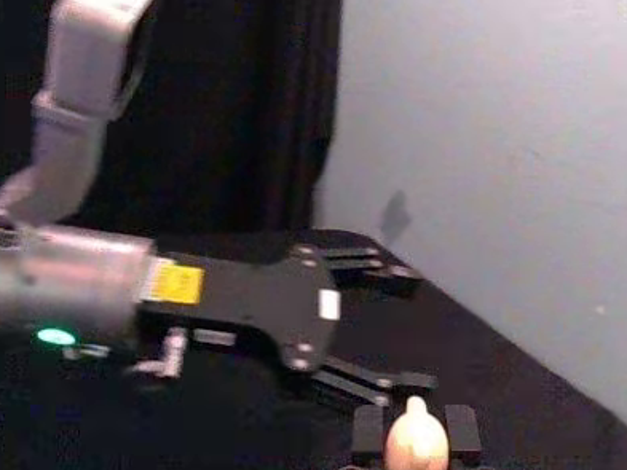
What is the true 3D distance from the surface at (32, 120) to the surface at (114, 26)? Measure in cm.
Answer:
71.0 cm.
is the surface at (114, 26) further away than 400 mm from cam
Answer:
No.
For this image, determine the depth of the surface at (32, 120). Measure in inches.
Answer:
33.7 in.
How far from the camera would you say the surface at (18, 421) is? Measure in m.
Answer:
0.427 m.
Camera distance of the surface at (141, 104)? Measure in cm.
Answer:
89.7 cm.
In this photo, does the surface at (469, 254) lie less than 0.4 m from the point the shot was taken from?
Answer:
No.
